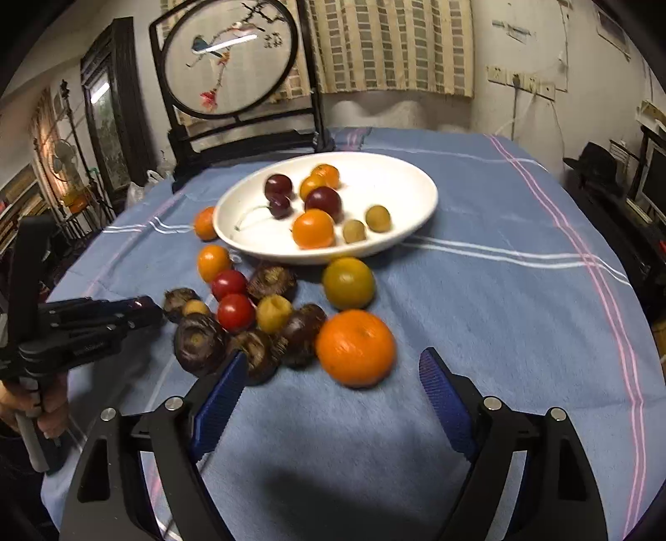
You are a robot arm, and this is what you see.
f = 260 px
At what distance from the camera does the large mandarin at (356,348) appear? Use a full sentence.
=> The distance from the camera to the large mandarin at (356,348) is 13.2 cm.
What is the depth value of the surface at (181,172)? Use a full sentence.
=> The distance from the camera to the surface at (181,172) is 48.5 cm.
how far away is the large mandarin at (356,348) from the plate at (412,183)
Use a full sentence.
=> In the real scene, the plate at (412,183) and the large mandarin at (356,348) are separated by 24.0 cm, point to point.
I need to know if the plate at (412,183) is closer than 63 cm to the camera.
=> Yes.
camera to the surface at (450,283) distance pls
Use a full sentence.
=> From the lens, the surface at (450,283) is about 19.9 cm away.
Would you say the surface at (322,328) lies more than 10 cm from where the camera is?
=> Yes.
